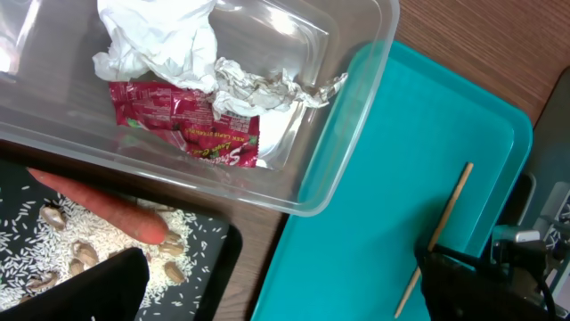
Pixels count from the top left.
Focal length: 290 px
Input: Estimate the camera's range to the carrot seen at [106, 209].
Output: 10.3 inches
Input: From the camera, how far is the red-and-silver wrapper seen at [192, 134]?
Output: 10.6 inches
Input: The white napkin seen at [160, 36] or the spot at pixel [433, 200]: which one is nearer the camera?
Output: the white napkin seen at [160, 36]
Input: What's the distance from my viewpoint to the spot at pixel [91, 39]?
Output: 10.0 inches
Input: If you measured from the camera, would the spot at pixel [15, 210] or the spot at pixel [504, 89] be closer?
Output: the spot at pixel [15, 210]
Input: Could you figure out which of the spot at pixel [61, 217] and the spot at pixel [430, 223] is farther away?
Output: the spot at pixel [430, 223]
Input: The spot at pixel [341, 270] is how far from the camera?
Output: 14.7 inches
